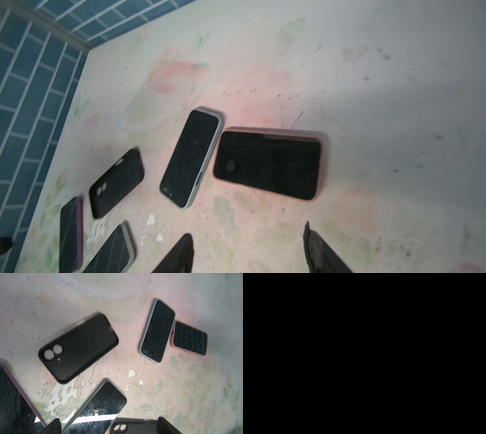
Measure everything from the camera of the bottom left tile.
Input: In image terms, is the empty black case located at column 78, row 347 left of the end effector?
A) Yes
B) No
Output: A)
Input: How far forward must the end effector still travel before its fingertips draw even with the empty black case located at column 78, row 347?
A) 0.460 m
B) 0.304 m
C) 0.201 m
D) 0.133 m
Output: D)
